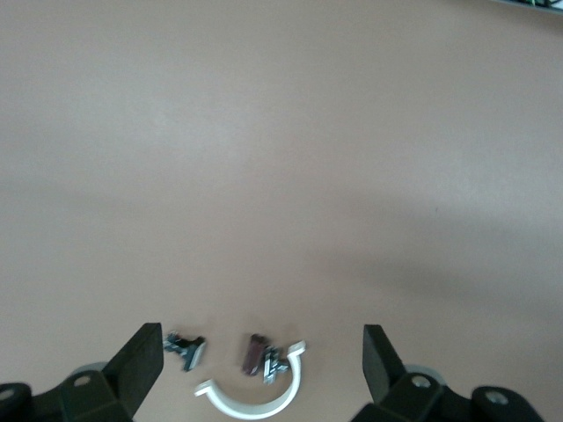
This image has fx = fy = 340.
Is the spot at <59, 335> in excess of 120cm from the lens? Write 1 for yes and 0 for no. Answer: 0
From where this photo was taken, how far away is the spot at <137, 92>? Answer: The photo places the spot at <137, 92> at a depth of 51.9cm.
From where this photo was taken, how far away is the spot at <516, 275>? Answer: Seen from the camera, the spot at <516, 275> lies at a depth of 54.4cm.
How long would a straight line from the spot at <36, 159> to the spot at <10, 160> be? Answer: Straight-line distance, the spot at <36, 159> to the spot at <10, 160>: 4.2cm.
I need the actual distance from the spot at <137, 92> to the spot at <513, 227>, not the on-screen one. Answer: The 3D distance between the spot at <137, 92> and the spot at <513, 227> comes to 62.1cm.
Measure how far the spot at <516, 275> and the spot at <59, 335> are from each other. Answer: Straight-line distance, the spot at <516, 275> to the spot at <59, 335>: 77.1cm.
Would you say the spot at <336, 195> lies more than 100cm from where the camera is? Write 1 for yes and 0 for no. Answer: 0
